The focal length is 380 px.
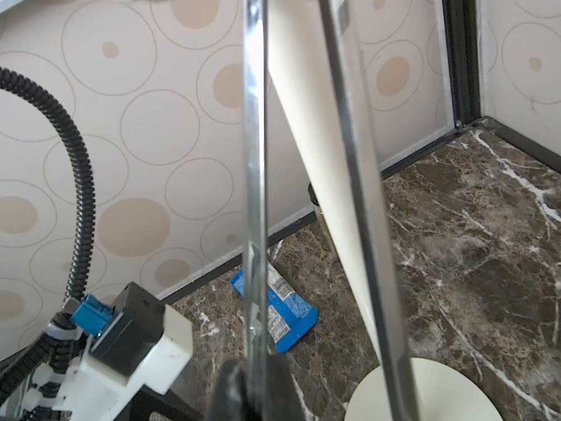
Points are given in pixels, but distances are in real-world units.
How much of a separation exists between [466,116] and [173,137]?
0.47 m

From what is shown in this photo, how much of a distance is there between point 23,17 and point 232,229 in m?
0.40

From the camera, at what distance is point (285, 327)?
0.47 metres

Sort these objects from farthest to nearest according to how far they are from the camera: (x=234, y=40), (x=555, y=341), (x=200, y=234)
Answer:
(x=200, y=234), (x=234, y=40), (x=555, y=341)

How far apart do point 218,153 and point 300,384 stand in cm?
29.3

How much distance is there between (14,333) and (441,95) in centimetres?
77.3

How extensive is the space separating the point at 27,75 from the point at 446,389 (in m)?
0.53

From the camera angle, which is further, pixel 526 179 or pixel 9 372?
pixel 526 179

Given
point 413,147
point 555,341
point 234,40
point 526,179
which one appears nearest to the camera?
point 555,341

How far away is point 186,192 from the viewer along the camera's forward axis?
55.8 cm

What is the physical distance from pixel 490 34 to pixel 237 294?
0.49 meters

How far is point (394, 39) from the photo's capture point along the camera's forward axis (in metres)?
0.54

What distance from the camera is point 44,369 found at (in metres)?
0.20

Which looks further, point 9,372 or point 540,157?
point 540,157

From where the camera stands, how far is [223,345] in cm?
49.9

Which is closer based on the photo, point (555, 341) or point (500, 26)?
point (555, 341)

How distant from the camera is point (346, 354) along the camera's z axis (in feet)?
1.45

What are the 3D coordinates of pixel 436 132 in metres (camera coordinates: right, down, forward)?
(0.268, -0.129, 0.664)

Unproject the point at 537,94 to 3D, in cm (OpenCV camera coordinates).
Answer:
(33.6, -14.5, 50.9)

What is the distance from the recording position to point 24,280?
545 mm

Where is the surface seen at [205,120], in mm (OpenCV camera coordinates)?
(-104, -117, 505)

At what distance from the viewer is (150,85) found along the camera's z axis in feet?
1.48

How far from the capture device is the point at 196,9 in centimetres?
41.9
